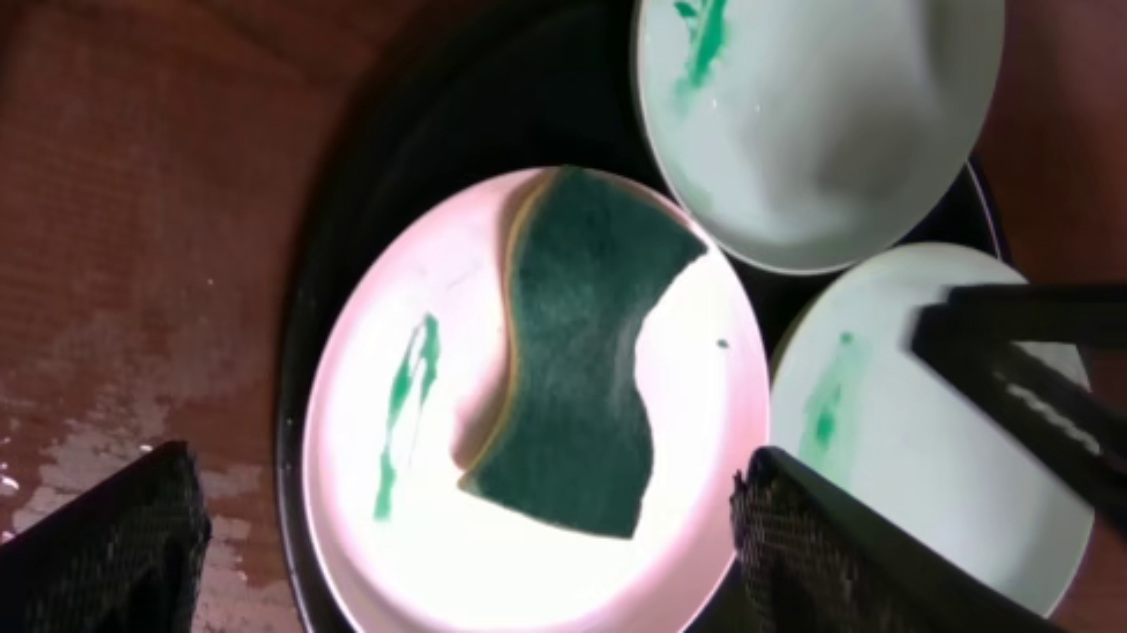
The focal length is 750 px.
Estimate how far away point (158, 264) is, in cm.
23.2
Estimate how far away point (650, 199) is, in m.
0.264
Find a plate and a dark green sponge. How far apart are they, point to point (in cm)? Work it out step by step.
Plate: pixel (823, 3), depth ~ 31.1 cm
Dark green sponge: pixel (601, 250), depth ~ 24.9 cm
Gap in the image plane ~ 14.4 cm
Depth gap = 31.1 - 24.9 = 6.2 cm
Distance = sqrt(gap in the image plane**2 + depth gap**2) = sqrt(14.4**2 + 6.2**2) = 15.7 cm
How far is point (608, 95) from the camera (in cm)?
29.5
